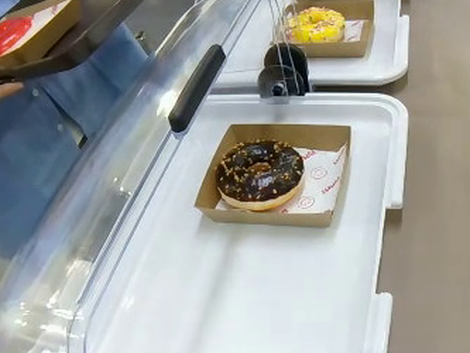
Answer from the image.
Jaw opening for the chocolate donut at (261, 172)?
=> about 9.0 centimetres
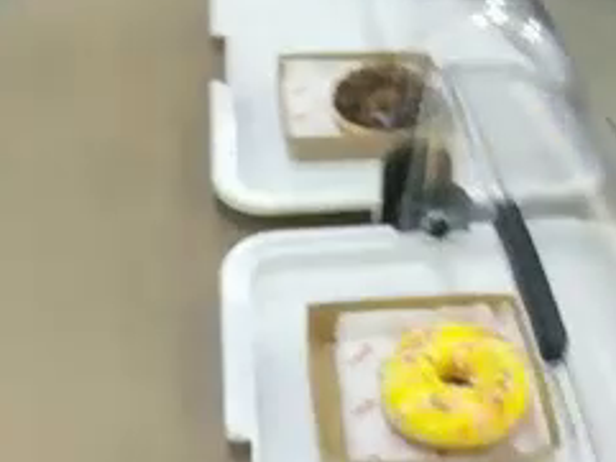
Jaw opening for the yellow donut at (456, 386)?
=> about 9.2 centimetres
